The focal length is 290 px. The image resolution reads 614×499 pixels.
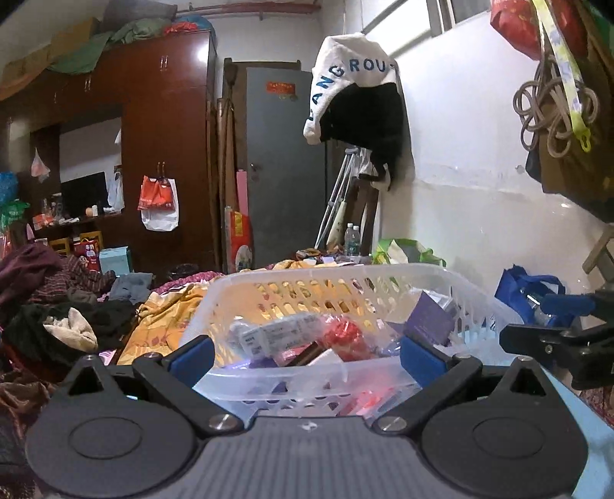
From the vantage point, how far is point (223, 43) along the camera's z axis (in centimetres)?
210.3

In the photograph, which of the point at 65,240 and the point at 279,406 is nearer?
the point at 279,406

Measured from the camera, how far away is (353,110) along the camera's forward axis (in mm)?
1133

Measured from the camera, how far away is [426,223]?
116.9 cm

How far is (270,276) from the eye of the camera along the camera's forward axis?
1.075ft

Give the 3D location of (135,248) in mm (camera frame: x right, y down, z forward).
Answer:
(-1472, -208, 2141)

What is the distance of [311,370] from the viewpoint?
0.533 feet

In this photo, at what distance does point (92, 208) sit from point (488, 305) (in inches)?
112.18

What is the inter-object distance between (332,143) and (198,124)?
1.25 metres

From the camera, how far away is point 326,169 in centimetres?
260.5

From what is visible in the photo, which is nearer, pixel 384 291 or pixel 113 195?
pixel 384 291

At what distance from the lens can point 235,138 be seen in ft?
7.90

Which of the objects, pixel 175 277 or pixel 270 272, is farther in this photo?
pixel 175 277

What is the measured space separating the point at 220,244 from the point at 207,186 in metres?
0.55

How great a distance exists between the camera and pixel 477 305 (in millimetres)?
258

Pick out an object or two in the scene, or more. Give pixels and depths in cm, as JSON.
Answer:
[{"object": "white perforated basket", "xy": [299, 374], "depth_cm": 16.0}, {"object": "purple box", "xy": [431, 320], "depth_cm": 24.9}]

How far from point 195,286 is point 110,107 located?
200.0 centimetres

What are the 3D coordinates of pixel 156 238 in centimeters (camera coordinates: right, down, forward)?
(-126.1, -28.1, 216.0)
